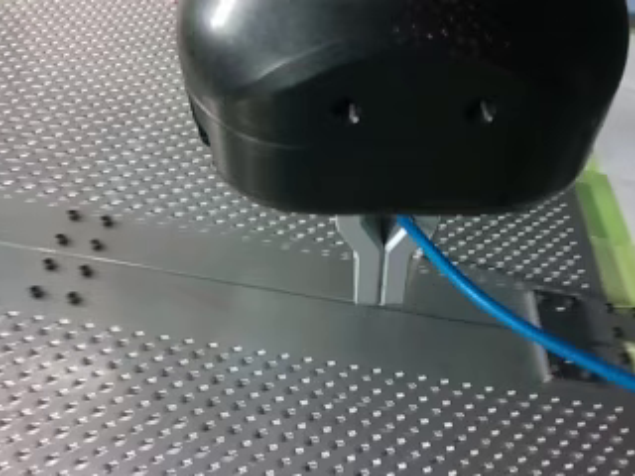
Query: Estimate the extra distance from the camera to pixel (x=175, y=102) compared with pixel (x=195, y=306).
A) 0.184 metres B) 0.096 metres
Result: A)
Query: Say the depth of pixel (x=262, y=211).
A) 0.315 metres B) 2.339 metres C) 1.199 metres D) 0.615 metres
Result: D)
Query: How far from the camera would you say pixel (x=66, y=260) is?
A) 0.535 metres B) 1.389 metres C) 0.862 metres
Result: A)
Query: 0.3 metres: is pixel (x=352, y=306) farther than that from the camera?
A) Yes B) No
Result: A)
